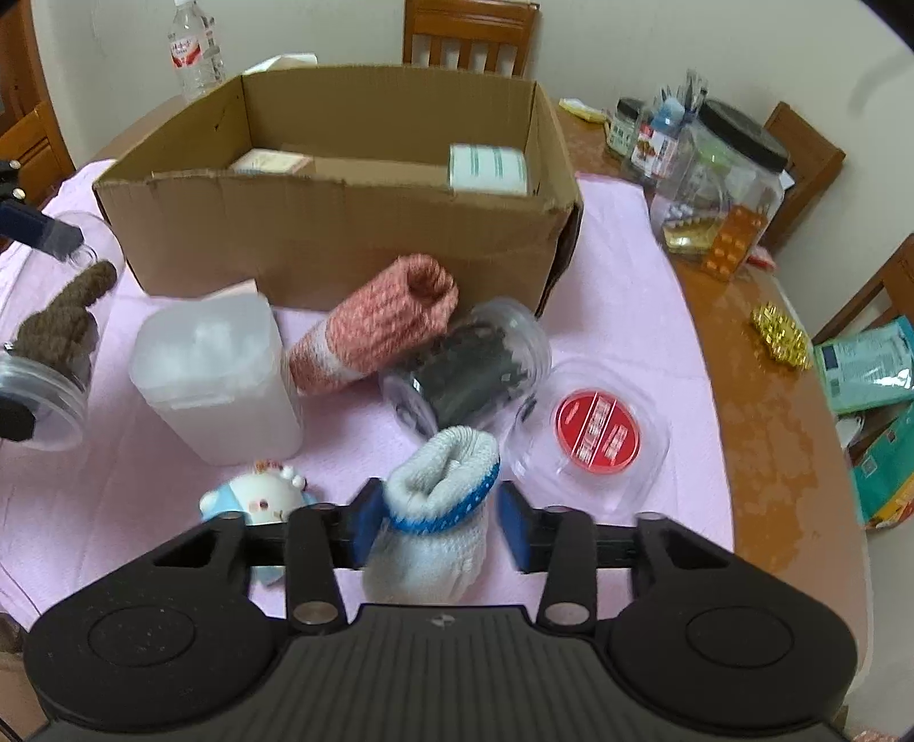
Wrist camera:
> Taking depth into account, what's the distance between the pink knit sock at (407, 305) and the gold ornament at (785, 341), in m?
0.345 m
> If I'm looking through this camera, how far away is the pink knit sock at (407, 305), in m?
0.177 m
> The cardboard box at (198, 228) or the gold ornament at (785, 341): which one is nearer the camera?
the cardboard box
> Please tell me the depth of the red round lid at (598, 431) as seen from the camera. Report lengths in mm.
191 mm
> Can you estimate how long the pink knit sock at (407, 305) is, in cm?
9.7 cm
